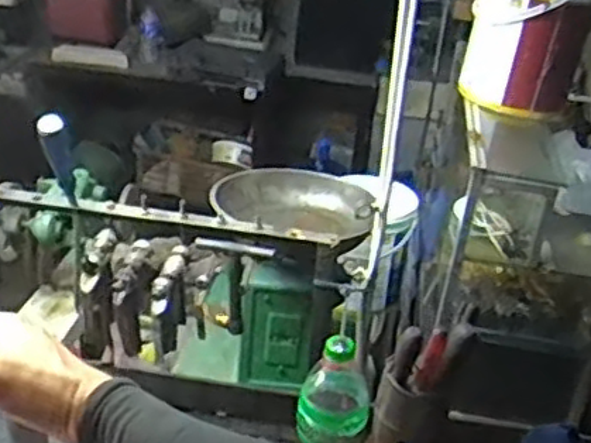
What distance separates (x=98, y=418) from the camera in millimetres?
568

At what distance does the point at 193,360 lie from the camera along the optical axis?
132.7 centimetres

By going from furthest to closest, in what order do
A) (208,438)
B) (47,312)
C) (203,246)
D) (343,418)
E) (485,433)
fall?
(47,312) > (485,433) > (203,246) > (343,418) > (208,438)

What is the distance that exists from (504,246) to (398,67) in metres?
0.318

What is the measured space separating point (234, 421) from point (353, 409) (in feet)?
0.980

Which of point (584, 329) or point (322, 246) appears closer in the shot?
point (322, 246)

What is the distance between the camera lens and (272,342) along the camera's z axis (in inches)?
49.38

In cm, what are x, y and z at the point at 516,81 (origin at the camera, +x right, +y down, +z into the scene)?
(31.9, -20.2, 118.1)

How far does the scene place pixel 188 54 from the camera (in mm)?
2916

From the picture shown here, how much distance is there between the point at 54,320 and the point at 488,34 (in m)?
0.898

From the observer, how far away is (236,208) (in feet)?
4.232

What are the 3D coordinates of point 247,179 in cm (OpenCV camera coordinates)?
(-7.5, -6.5, 130.7)

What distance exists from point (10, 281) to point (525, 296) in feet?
2.899

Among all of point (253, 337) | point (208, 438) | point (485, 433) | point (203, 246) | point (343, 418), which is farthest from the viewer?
point (253, 337)

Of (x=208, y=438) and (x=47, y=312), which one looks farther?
(x=47, y=312)

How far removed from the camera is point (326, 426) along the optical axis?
893 mm

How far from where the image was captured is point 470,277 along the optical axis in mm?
1165

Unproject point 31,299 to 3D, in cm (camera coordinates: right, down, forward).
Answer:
(-47.3, 14.1, 151.5)

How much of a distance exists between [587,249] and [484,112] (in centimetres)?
24.6

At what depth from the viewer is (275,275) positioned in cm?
118.9

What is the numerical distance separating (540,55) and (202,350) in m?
0.686

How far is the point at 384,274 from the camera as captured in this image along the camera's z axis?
4.856ft
